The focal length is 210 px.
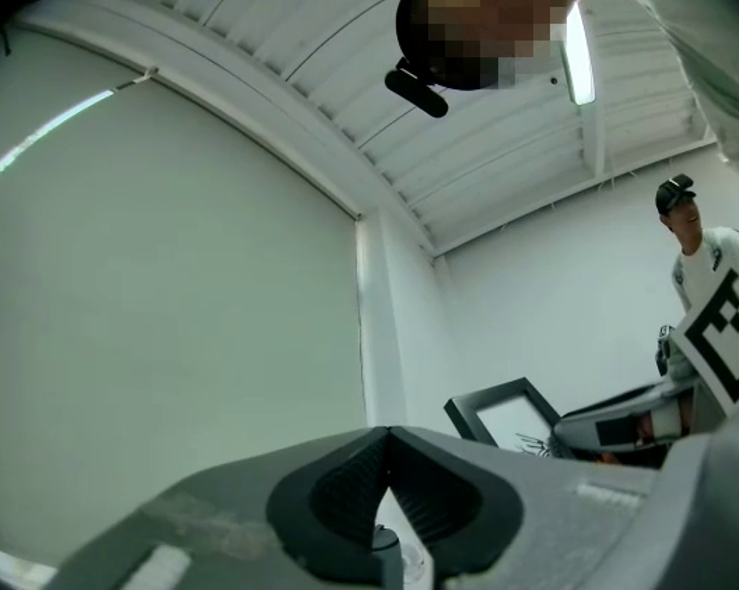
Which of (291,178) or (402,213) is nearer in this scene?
(291,178)

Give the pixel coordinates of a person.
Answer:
[701,257]

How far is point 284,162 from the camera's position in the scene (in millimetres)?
1168

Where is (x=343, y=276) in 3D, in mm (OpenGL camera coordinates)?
(-144, 106, -1169)

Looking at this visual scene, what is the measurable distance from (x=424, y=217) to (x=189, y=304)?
6.690 feet

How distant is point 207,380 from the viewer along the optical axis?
1.562 ft

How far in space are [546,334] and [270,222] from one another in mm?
1899

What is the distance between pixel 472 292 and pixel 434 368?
93.2 centimetres

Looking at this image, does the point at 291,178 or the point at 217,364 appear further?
the point at 291,178

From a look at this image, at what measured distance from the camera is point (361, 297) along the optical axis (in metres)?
1.19

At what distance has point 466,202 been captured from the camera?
6.158 ft

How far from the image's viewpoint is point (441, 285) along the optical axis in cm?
194.4

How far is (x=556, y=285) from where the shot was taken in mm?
1335

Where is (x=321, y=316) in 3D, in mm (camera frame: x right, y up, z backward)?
(-214, -94, -919)

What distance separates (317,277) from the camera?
3.282 ft

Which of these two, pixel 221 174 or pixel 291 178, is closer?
pixel 221 174

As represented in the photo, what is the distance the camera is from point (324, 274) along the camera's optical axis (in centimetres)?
104.6

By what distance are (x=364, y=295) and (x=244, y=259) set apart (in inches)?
25.48
